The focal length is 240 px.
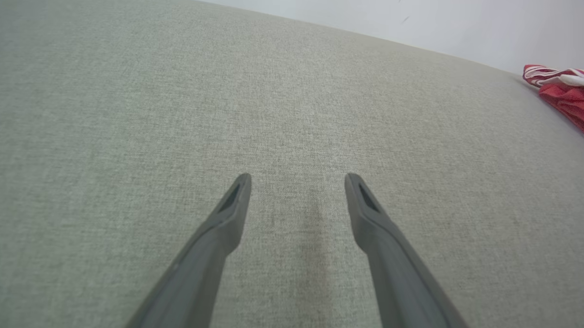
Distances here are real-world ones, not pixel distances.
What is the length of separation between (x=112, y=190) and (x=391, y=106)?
20.2 centimetres

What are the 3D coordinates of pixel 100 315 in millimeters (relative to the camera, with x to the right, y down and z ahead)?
(-75, 60, 90)

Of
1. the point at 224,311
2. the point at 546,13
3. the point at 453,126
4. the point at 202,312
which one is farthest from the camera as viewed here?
the point at 546,13

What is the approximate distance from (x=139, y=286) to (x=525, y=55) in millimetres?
944

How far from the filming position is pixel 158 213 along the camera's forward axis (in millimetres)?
113

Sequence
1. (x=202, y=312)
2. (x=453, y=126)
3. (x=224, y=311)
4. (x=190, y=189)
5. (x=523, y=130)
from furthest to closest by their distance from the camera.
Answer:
(x=523, y=130) > (x=453, y=126) > (x=190, y=189) > (x=224, y=311) > (x=202, y=312)

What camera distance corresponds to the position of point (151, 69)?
16.9cm

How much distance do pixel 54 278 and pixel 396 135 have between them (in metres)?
0.206

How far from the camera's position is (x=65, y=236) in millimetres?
100

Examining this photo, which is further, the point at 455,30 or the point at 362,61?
the point at 455,30

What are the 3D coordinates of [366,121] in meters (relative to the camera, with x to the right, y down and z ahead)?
(0.057, -0.033, 0.179)

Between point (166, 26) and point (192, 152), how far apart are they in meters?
0.161

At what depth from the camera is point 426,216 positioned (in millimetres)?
143

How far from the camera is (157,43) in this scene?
19.3cm

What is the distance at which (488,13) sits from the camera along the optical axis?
514mm

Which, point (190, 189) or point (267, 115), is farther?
point (267, 115)

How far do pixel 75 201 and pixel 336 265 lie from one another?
0.421 feet

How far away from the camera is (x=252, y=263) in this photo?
110 mm

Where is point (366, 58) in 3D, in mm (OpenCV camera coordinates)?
(82, -118, 256)

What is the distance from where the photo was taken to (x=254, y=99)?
16.9 centimetres

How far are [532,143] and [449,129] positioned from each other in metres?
0.107

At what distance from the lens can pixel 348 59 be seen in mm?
241

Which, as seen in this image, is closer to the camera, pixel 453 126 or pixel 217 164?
pixel 217 164
